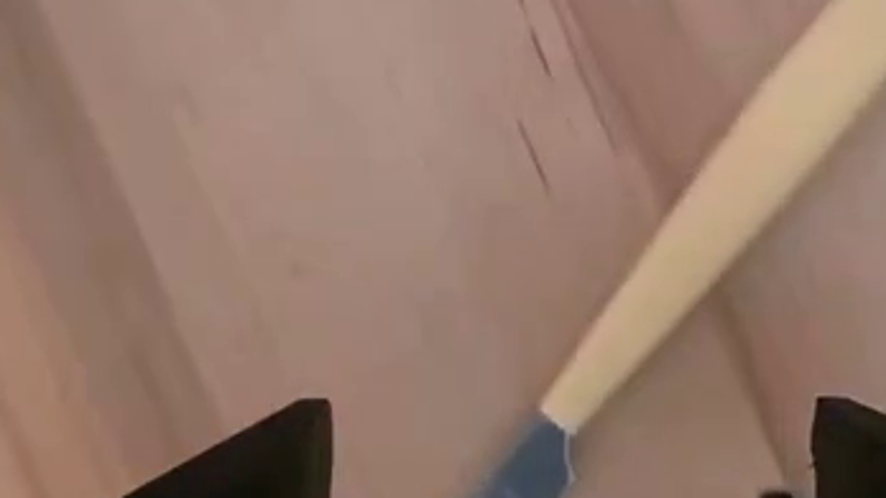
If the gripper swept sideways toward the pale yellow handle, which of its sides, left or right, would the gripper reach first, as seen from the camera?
left

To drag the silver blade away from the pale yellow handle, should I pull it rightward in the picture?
no

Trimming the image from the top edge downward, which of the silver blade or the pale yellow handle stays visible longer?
the silver blade

